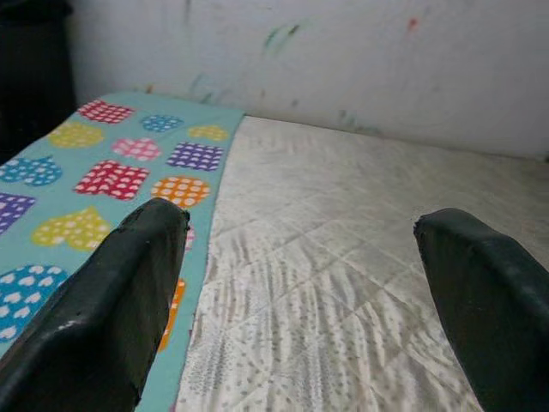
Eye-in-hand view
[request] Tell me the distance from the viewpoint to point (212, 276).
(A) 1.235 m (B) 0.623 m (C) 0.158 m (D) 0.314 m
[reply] B
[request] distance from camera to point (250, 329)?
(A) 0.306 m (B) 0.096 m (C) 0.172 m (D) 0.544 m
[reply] D
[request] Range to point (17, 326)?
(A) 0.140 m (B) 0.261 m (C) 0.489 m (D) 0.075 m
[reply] C
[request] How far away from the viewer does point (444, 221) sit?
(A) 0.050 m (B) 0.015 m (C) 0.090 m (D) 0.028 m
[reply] C
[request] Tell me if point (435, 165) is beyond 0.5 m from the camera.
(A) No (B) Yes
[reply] B
